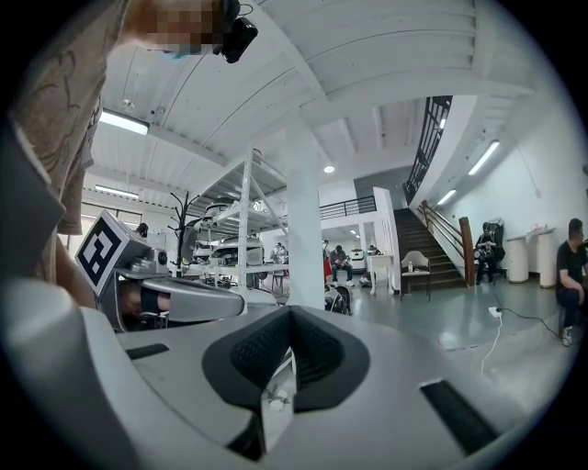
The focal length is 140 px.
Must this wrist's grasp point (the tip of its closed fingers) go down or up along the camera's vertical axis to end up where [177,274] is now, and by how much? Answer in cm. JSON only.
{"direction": "down", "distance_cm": 30.0}

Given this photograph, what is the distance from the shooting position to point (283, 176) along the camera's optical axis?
1.263 m

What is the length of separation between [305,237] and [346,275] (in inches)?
113.06

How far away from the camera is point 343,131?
13.869 ft

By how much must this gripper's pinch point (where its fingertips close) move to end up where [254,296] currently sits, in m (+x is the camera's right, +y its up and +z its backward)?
(-0.270, -0.393, -0.789)

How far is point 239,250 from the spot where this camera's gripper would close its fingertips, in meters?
0.730

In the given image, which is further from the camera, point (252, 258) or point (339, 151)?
point (339, 151)

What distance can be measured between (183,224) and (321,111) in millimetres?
1740

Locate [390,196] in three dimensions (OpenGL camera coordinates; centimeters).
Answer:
(183.1, 69.7, -231.8)

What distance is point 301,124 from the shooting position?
4.102 feet

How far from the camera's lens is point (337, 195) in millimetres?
6261

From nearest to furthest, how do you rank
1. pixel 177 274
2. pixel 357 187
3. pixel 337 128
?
pixel 177 274 → pixel 337 128 → pixel 357 187

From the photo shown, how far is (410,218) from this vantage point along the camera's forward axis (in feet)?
12.315

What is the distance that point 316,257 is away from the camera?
1099 millimetres

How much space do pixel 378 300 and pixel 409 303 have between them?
47.4 centimetres

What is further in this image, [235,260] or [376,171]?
[376,171]

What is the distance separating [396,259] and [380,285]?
920mm

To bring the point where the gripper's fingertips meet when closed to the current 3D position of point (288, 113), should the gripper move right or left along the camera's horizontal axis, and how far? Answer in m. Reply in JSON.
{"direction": "left", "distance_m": 0.062}

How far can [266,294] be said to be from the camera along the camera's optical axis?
998mm

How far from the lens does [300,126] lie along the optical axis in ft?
4.077

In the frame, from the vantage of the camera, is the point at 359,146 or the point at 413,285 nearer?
the point at 413,285

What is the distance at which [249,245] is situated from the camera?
44.49 inches

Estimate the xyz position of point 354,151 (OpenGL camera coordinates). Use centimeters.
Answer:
(256.6, 355.4, -521.5)

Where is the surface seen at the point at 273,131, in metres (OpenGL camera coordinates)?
(-0.256, 1.211, -1.429)

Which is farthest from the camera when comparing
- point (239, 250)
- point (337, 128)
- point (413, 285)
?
point (337, 128)

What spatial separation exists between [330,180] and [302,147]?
563.0 centimetres

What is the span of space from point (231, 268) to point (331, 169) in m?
5.706
